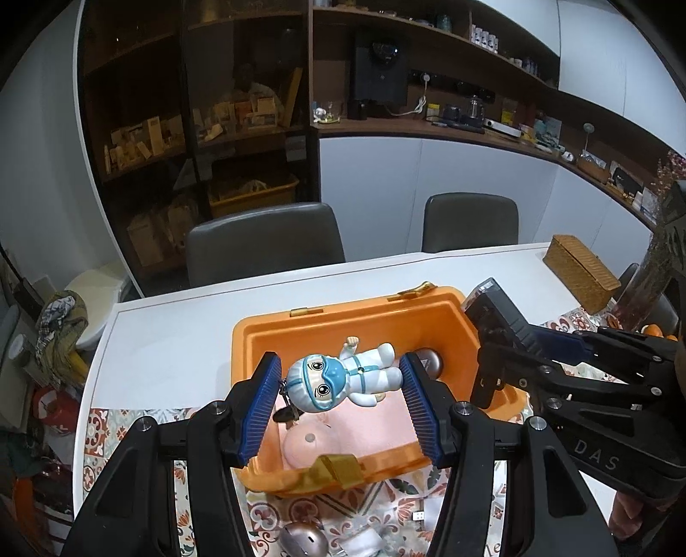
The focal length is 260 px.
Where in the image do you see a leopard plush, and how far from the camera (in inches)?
This photo doesn't show any leopard plush.

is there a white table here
Yes

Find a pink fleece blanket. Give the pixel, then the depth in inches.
I can't answer that: there isn't a pink fleece blanket in the photo.

